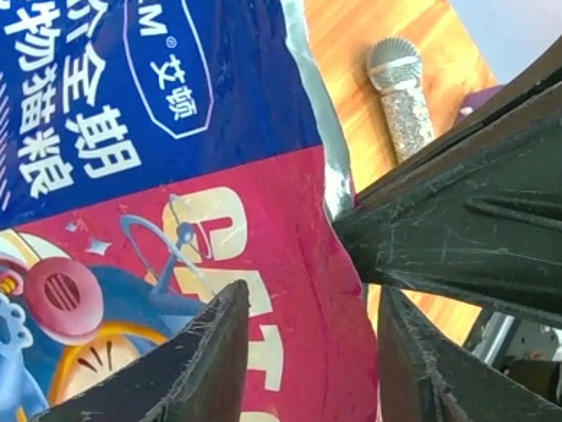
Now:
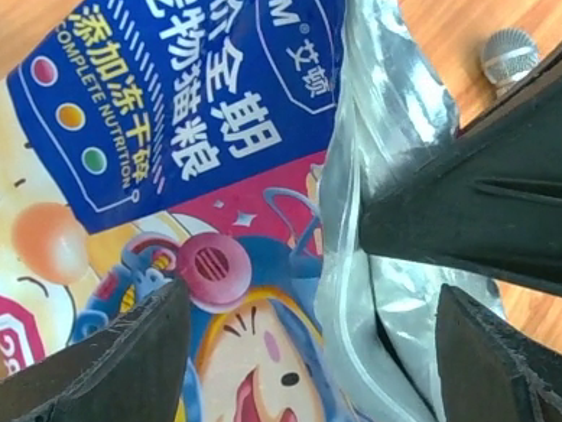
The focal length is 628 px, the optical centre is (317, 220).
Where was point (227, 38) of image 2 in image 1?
[89, 43]
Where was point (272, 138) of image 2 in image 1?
[131, 159]
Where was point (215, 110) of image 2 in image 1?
[71, 122]
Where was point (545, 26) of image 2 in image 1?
[430, 37]
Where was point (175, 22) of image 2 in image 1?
[23, 16]
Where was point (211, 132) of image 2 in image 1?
[65, 146]
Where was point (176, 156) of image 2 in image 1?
[25, 170]
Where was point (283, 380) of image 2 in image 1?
hidden
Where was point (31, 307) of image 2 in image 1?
out of view
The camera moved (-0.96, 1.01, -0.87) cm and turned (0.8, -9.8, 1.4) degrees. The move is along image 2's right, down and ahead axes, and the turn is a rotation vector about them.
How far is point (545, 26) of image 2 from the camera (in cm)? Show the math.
Match in image 1: (430, 37)
Lens distortion: small
With the camera's turn undone = (430, 37) rotated by (-0.8, 9.8, -1.4) degrees = (540, 34)
Parallax in y = 34 − 26 = 8 px, too small to triangulate
Depth by eye ≈ 64.8 cm
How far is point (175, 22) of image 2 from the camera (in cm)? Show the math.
Match in image 1: (23, 16)
Lens distortion: small
With the camera's turn undone = (23, 16) rotated by (-0.8, 9.8, -1.4) degrees = (142, 43)
Parallax in x = 142 − 175 = -33 px
Pixels from centre = 142 − 317 = -175 px
Depth = (focal length × move right − pixels from centre × move ahead) ÷ parallax = (628 × (-0.96) − (-175) × (-0.87)) ÷ (-33) = (-602.88 − 152.25) ÷ (-33) = -755.13 ÷ (-33) = 22.9 cm
